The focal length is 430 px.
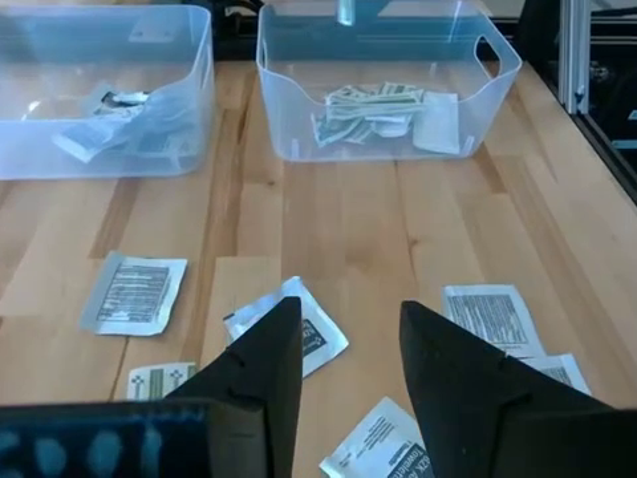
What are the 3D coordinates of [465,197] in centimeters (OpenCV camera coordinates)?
(11.4, -3.2, 33.4)

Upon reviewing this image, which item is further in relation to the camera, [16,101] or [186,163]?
[16,101]

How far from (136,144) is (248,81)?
168mm

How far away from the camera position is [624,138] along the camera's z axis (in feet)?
1.809

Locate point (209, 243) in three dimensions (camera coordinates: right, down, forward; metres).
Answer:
(-0.076, 0.003, 0.297)

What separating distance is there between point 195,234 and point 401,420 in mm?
182

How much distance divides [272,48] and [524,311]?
35.6 cm

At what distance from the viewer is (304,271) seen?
283 millimetres

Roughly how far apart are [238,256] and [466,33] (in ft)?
1.029

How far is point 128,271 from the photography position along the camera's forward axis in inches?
10.97

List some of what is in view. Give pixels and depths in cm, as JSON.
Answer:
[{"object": "white packet", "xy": [313, 340], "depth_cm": 24.8}]

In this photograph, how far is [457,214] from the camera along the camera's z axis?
0.321 meters

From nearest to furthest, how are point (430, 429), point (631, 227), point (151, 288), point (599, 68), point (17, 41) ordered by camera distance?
point (430, 429) → point (151, 288) → point (631, 227) → point (17, 41) → point (599, 68)

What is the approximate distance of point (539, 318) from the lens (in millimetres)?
262

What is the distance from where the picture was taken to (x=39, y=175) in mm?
336

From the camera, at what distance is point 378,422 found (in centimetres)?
21.7

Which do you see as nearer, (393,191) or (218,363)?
(218,363)

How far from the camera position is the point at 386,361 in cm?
24.1
